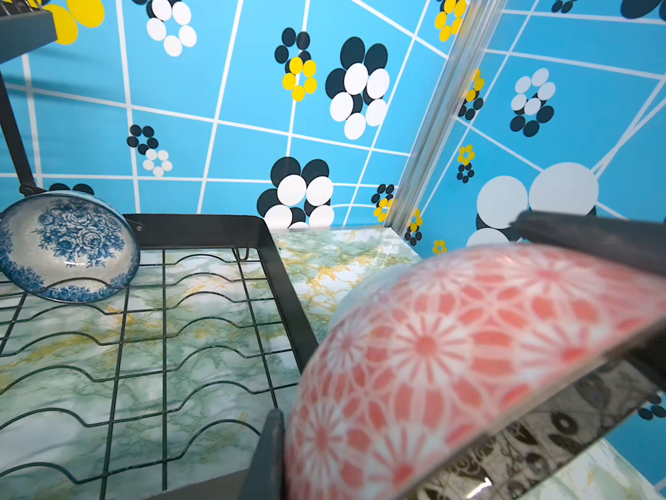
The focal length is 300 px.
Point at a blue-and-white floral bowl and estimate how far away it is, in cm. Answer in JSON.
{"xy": [64, 247], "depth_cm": 31.9}
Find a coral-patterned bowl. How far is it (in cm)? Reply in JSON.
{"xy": [494, 331], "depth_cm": 5.5}
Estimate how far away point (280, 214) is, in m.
0.557
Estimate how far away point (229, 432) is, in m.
0.260
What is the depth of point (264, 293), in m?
0.386
